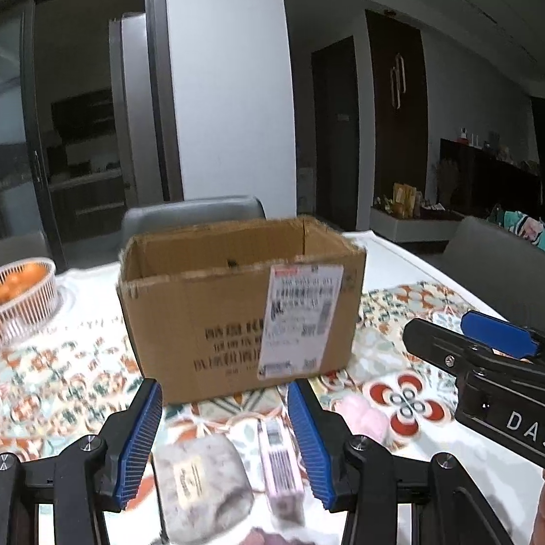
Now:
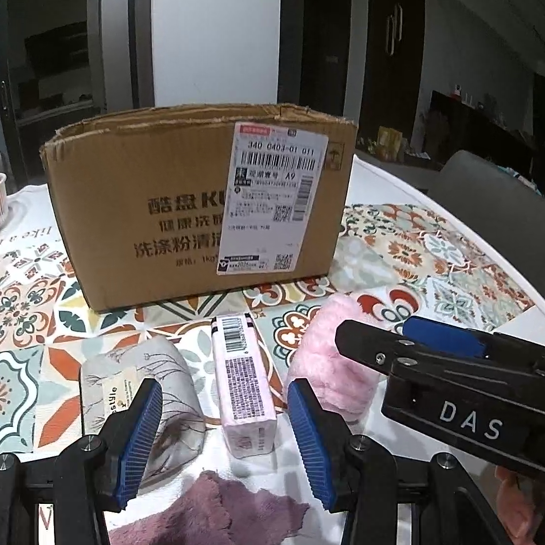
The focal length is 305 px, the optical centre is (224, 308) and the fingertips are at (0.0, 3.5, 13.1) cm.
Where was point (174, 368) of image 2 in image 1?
[230, 456]
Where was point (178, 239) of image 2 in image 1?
[228, 356]
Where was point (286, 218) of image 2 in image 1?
[311, 333]
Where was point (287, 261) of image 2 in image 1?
[313, 363]
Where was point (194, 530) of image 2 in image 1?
out of view
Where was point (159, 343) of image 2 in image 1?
[216, 438]
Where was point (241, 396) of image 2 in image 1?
[280, 476]
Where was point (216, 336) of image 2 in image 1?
[261, 435]
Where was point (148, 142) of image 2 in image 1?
[205, 288]
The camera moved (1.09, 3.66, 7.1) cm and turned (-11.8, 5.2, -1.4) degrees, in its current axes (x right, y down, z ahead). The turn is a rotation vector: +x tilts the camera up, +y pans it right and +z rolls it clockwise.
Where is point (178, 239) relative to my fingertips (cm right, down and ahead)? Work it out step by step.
In image 1: (228, 356)
Lens distortion: small
Corrected for the turn = (228, 356) rotated by (11.8, -5.2, 1.4) degrees = (200, 293)
Parallax in y = 293 − 239 = 54 px
Pixels from centre = 293 − 308 = -15 px
Depth = (focal length × move down − pixels from centre × move ahead) / parallax = (305 × 3.66 − (-15) × 7.1) / 54 = (1116.3 − (-106.5)) / 54 = 1222.8 / 54 = 22.6 cm
Right of the camera ≈ -3.6 cm
Down from the camera ≈ -5.3 cm
From the fingertips = (right, down, depth) − fingertips = (-3.6, -5.3, 22.6) − (0.0, 3.5, 13.1) = (-3.6, -8.8, 9.5) cm
Would the fingertips close on that exact spot? no
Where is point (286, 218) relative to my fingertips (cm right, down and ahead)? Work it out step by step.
In image 1: (311, 333)
Lens distortion: too large to triangulate
Depth by eye ≈ 23.2 cm
Right of the camera ≈ 4.9 cm
Down from the camera ≈ -7.2 cm
From the fingertips = (right, down, depth) − fingertips = (4.9, -7.2, 23.2) − (0.0, 3.5, 13.1) = (4.9, -10.7, 10.1) cm
Would the fingertips close on that exact spot? no
